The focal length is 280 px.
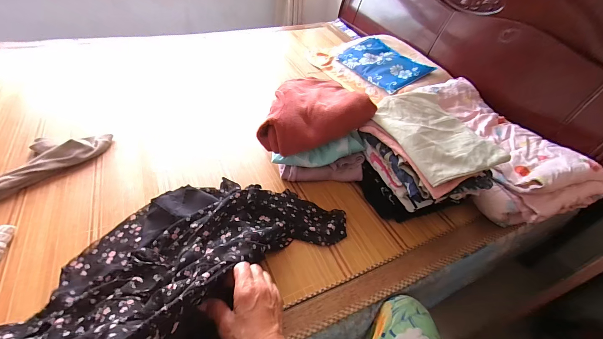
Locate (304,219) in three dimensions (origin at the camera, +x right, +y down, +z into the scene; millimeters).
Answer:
(7, 114, 645)

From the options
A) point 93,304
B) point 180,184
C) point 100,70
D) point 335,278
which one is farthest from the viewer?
point 100,70

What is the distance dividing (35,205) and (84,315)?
367mm

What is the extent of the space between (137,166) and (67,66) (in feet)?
2.417

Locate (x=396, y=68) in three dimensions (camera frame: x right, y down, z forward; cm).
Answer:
(36.3, -38.5, 107.6)

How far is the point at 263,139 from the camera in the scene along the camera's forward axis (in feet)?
2.234

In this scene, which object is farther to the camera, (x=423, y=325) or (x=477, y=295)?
(x=477, y=295)

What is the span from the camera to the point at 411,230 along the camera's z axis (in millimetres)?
668

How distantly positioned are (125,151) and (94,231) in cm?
27.7

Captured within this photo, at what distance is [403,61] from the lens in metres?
1.097

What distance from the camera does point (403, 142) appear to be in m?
0.598

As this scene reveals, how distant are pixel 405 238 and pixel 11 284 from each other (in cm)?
78.9

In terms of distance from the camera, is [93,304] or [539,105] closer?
[93,304]

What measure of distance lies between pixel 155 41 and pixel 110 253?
1.143 m

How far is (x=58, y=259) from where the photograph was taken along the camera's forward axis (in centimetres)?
55.4

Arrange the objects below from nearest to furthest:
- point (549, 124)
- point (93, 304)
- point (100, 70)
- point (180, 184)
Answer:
point (93, 304)
point (180, 184)
point (549, 124)
point (100, 70)

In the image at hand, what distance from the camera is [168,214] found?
641 millimetres

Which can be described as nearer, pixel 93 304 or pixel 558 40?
pixel 93 304

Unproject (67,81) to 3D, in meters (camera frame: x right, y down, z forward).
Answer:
(-0.880, -0.333, 1.058)

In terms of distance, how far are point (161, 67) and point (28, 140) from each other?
61.4cm

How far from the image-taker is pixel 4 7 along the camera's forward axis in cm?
149.8

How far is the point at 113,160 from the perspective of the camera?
0.775 metres

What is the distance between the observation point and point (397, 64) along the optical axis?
42.73 inches
